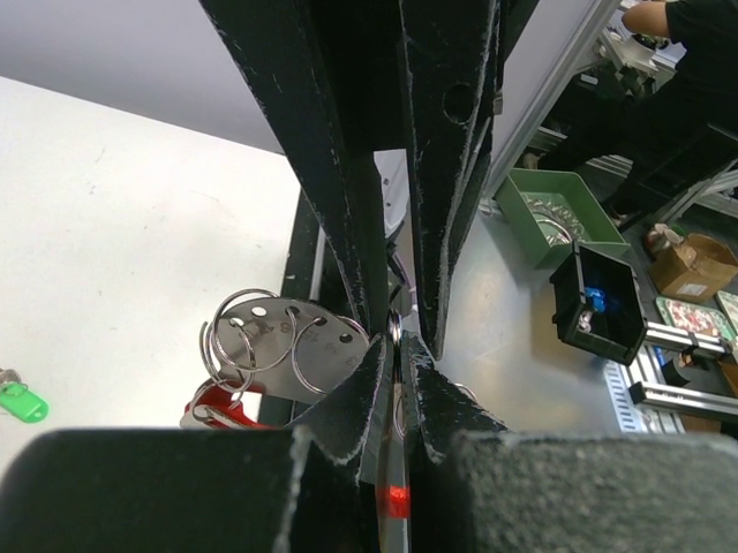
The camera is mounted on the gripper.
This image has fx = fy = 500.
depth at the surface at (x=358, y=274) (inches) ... 5.5
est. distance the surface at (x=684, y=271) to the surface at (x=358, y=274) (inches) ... 103.0
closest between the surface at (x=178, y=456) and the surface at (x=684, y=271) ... surface at (x=178, y=456)
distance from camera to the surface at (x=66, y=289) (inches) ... 22.3
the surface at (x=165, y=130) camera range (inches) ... 30.5
